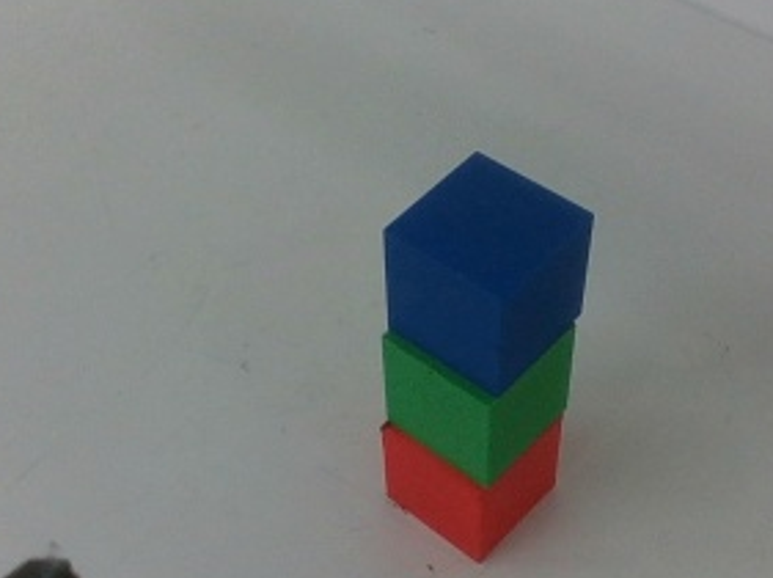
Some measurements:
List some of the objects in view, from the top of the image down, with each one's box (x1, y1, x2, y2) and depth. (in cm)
1. blue cube: [382, 154, 594, 396]; 38.0 cm
2. green cube: [382, 328, 575, 487]; 43.2 cm
3. red cube: [382, 418, 561, 561]; 47.0 cm

